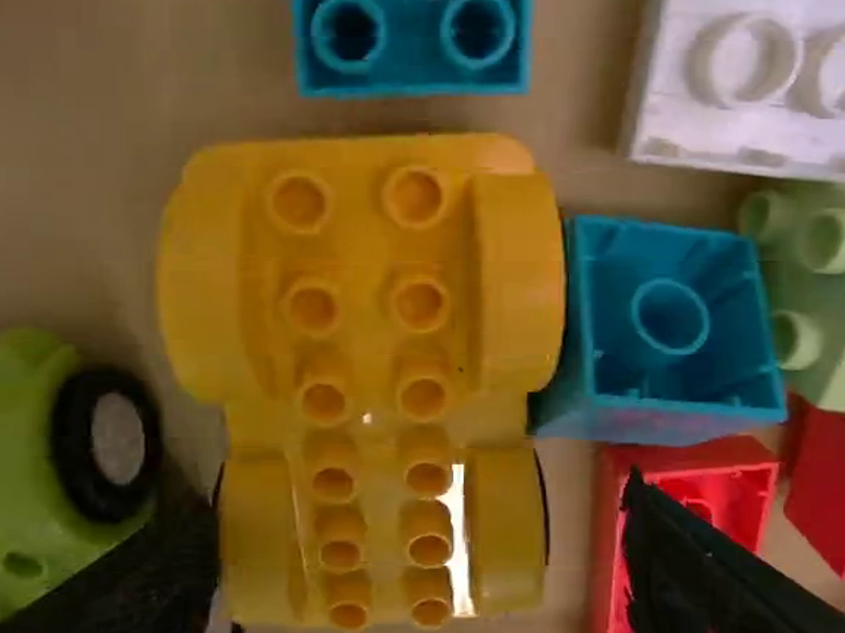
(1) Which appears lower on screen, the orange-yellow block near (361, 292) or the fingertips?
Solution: the fingertips
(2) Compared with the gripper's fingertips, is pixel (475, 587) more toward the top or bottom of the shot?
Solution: bottom
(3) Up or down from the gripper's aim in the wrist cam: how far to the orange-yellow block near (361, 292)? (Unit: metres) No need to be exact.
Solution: 0.04 up
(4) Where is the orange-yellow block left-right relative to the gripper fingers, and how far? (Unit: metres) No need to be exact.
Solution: 0.01 left
